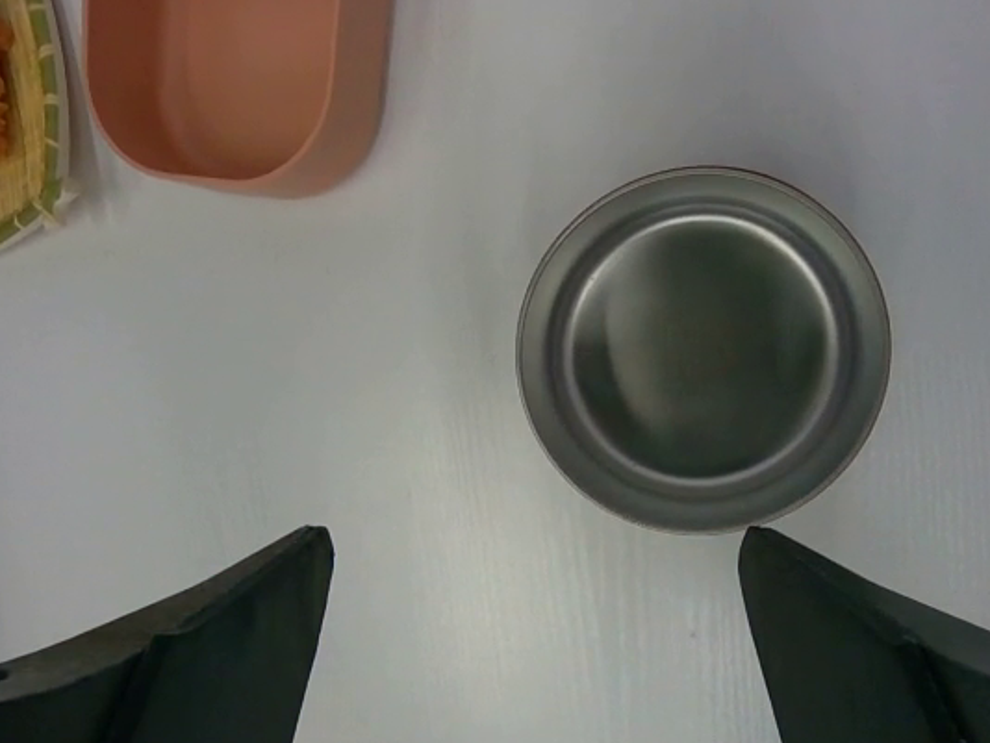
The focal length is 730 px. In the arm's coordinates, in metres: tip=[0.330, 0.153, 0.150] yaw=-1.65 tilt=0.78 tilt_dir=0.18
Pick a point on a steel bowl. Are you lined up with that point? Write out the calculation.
Steel bowl: at (705, 349)
Going straight down, the gripper lands at: (616, 465)
Offset right in the picture ≈ 0.030 m
Offset up in the picture ≈ 0.041 m
Picture right, in the arm's axes = (cos(yaw), sin(yaw)) = (cos(-1.65), sin(-1.65)) = (-0.079, -0.997)
Picture up, in the arm's axes = (-sin(yaw), cos(yaw)) = (0.997, -0.079)
Move = offset right × picture right + offset up × picture up = 0.030 × (-0.079, -0.997) + 0.041 × (0.997, -0.079) = (0.039, -0.033) m
New position = tip + move = (0.330, 0.153) + (0.039, -0.033) = (0.369, 0.120) m
Length of the move = √(0.039² + (-0.033)²) = 0.051 m
Lined up (within 0.02 m)? 0.051 ≥ 0.02, so no
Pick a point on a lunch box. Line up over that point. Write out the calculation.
Lunch box: at (238, 89)
Going straight down, the gripper lands at: (616, 465)
Offset right in the picture ≈ -0.156 m
Offset up in the picture ≈ 0.147 m
Picture right, in the arm's axes = (cos(yaw), sin(yaw)) = (cos(-1.65), sin(-1.65)) = (-0.079, -0.997)
Picture up, in the arm's axes = (-sin(yaw), cos(yaw)) = (0.997, -0.079)
Move = offset right × picture right + offset up × picture up = -0.156 × (-0.079, -0.997) + 0.147 × (0.997, -0.079) = (0.159, 0.144) m
New position = tip + move = (0.330, 0.153) + (0.159, 0.144) = (0.489, 0.297) m
Length of the move = √(0.159² + 0.144²) = 0.215 m
Lined up before moving (within 0.02 m)? 0.215 ≥ 0.02, so no
